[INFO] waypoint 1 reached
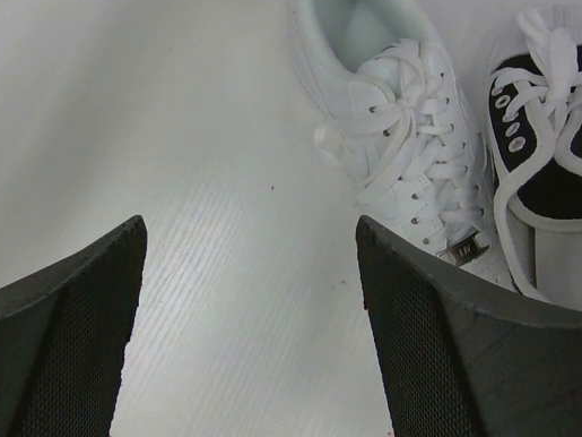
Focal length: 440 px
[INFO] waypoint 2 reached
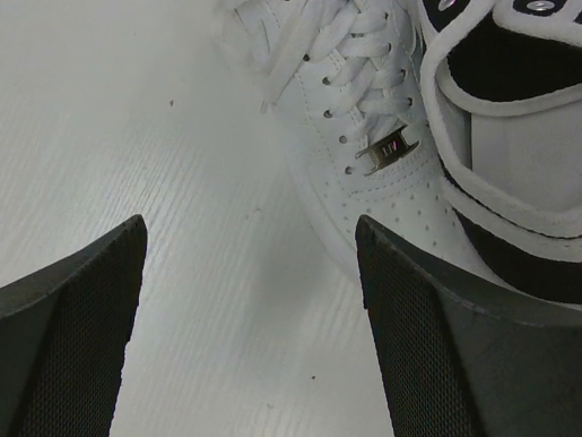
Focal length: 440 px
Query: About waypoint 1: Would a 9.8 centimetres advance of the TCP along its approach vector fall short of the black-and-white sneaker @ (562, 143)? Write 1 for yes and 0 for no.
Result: 0
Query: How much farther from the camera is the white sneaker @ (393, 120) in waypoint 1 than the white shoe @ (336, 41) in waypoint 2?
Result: 4.0 centimetres
